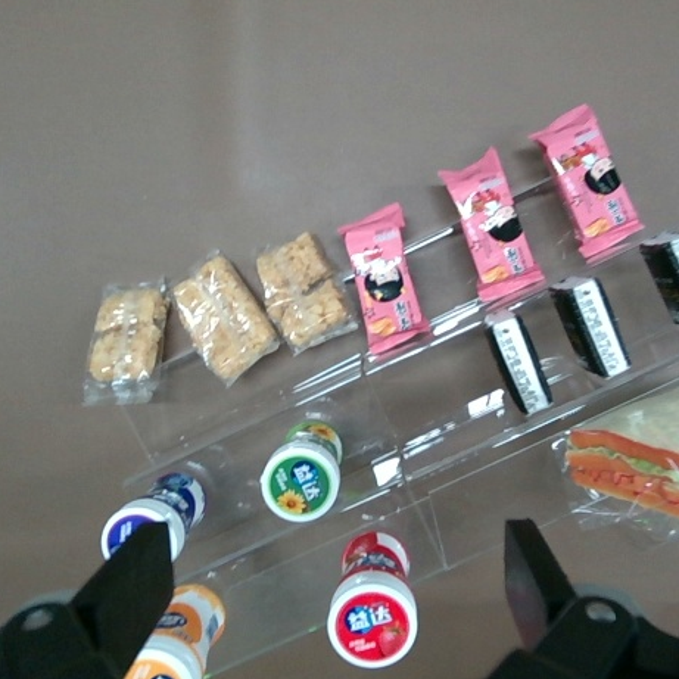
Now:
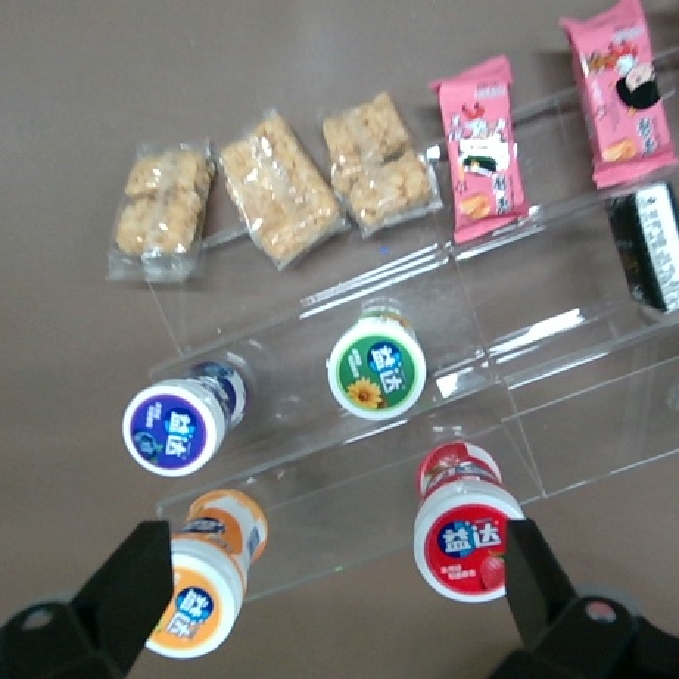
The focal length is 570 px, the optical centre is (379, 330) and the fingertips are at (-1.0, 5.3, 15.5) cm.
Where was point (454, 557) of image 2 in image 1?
[358, 633]
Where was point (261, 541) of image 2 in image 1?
[219, 625]
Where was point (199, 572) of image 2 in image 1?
[165, 662]
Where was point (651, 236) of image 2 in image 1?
[509, 357]
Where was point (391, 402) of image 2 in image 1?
[312, 507]
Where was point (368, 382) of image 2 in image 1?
[293, 493]
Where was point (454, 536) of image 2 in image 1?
[356, 618]
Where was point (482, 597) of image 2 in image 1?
[382, 662]
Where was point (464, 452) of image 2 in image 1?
[374, 541]
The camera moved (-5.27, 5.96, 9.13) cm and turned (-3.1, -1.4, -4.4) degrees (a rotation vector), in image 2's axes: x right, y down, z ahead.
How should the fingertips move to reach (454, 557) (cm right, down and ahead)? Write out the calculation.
Same point in image 1: (358, 633)
Lens distortion: small
Without the rotation = (358, 633) rotated by (3.1, 1.4, 4.4) degrees = (351, 592)
Disparity in x = 351 - 454 = -103 px
Pixels from centre = 351 - 379 = -28 px
Depth = (focal length * move right - pixels from centre * move ahead) / disparity = (570 * (-5.27) - (-28) * 9.13) / (-103) = (-3003.9 - (-255.64)) / (-103) = -2748.26 / (-103) = 26.7 cm
Right of the camera = (x - centre x) * depth / focal length = (454 - 379) * 26.7 / 570 = 3.5 cm
Down from the camera = (y - centre y) * depth / focal length = (557 - 330) * 26.7 / 570 = 10.6 cm
From the fingertips = (right, down, depth) - fingertips = (3.5, 10.6, 26.7) - (-1.0, 5.3, 15.5) = (4.5, 5.3, 11.2) cm
Would the fingertips close on that exact spot? no
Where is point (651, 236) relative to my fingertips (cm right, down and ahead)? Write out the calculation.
Same point in image 1: (509, 357)
Lens distortion: small
Without the rotation = (509, 357) rotated by (3.1, 1.4, 4.4) degrees = (522, 337)
Disparity in x = 522 - 651 = -129 px
Pixels from centre = 522 - 379 = 143 px
Depth = (focal length * move right - pixels from centre * move ahead) / disparity = (570 * (-5.27) - 143 * 9.13) / (-129) = (-3003.9 - 1305.59) / (-129) = -4309.49 / (-129) = 33.4 cm
Right of the camera ≈ 16.1 cm
Down from the camera ≈ -5.6 cm
From the fingertips = (right, down, depth) - fingertips = (16.1, -5.6, 33.4) - (-1.0, 5.3, 15.5) = (17.1, -10.9, 17.9) cm
Would the fingertips close on that exact spot? no
